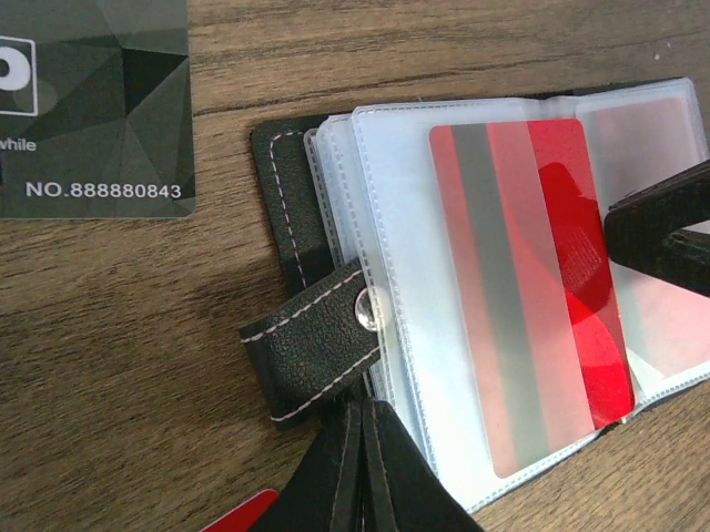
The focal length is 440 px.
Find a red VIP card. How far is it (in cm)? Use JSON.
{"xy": [516, 185], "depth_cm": 10.9}
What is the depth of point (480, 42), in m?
0.12
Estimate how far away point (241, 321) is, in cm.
9.5
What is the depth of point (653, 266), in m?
0.11
